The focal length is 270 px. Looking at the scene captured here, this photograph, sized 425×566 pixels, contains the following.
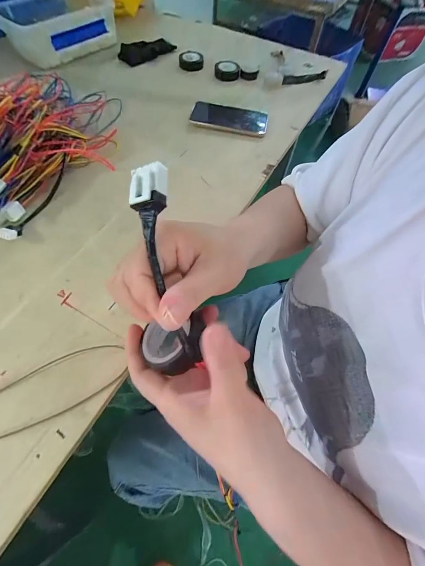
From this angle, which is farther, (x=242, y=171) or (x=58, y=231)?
(x=242, y=171)

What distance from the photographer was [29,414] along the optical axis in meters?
0.292

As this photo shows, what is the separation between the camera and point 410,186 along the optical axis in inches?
7.58

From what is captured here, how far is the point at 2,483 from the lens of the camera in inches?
10.39

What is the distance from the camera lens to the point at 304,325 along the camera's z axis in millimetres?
265

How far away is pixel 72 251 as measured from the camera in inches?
15.58

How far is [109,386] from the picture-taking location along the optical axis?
0.305 metres

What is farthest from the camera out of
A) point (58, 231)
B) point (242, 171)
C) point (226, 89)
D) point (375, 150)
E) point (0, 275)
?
point (226, 89)

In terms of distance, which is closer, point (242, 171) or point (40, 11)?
point (242, 171)

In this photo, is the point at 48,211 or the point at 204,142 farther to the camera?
the point at 204,142

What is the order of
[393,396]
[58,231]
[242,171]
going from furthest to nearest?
[242,171]
[58,231]
[393,396]

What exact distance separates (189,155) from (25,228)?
0.319 m

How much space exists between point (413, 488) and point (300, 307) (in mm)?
151

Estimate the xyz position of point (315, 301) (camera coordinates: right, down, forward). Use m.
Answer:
(0.099, 0.018, 0.256)

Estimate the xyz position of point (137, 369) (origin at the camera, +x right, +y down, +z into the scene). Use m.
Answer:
(-0.055, 0.063, 0.195)

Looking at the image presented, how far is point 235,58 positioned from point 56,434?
0.943 meters

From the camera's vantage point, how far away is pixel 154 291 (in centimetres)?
16.3

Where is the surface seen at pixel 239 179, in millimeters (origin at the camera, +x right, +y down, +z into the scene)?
(50, -193, 495)

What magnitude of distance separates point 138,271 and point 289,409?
0.852ft

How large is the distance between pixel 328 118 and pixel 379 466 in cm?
221.1

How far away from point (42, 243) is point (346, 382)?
0.438m

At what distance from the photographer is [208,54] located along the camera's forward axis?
70.5 cm

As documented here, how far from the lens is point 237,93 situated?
0.652 meters
